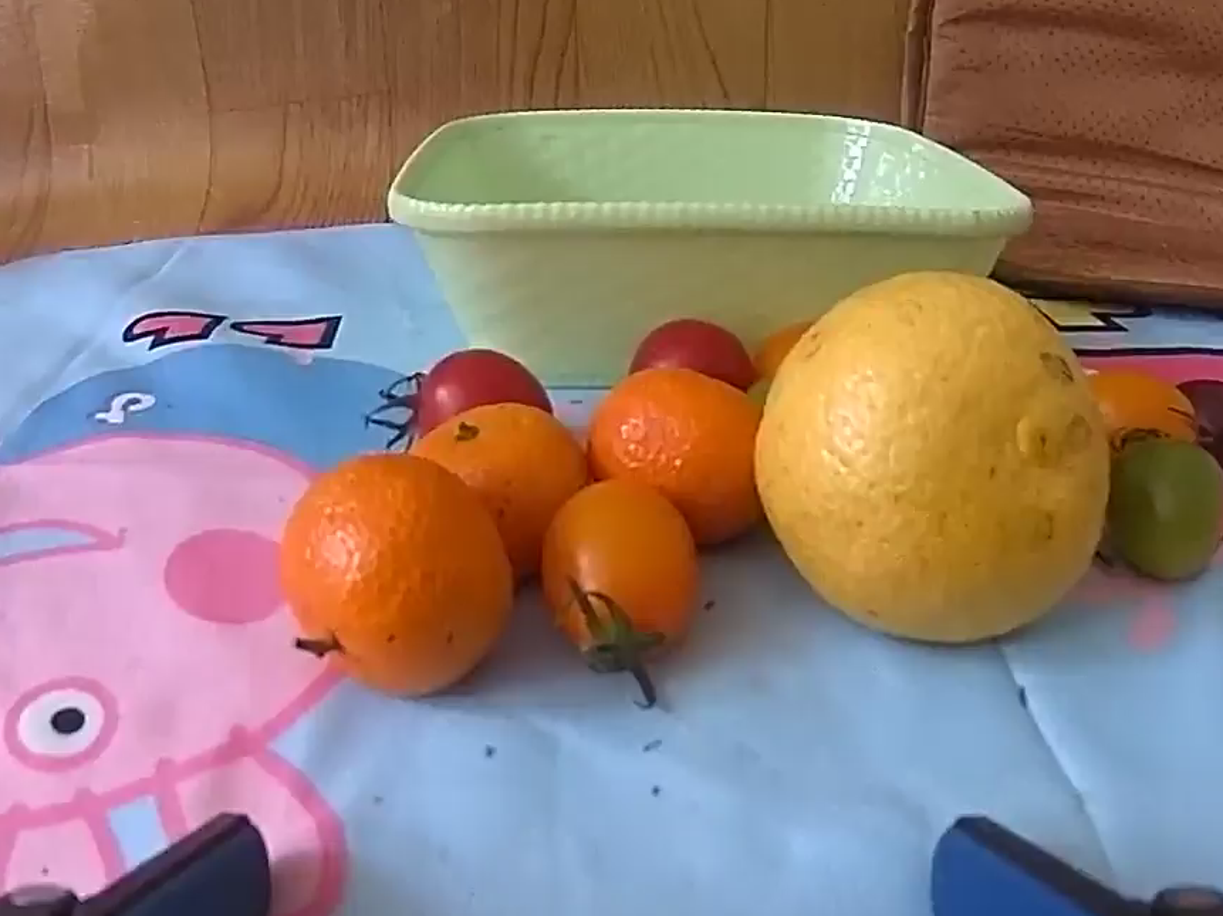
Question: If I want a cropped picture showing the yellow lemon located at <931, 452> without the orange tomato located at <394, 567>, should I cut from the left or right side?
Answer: left

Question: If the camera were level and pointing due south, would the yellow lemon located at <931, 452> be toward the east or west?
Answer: west

